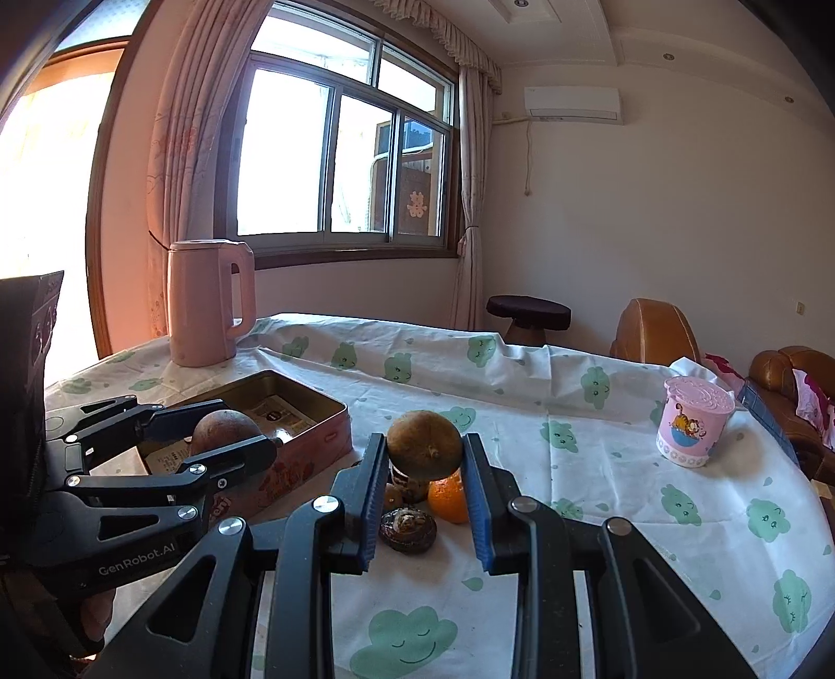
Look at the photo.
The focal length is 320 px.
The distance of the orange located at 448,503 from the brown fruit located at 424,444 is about fourteen centimetres.
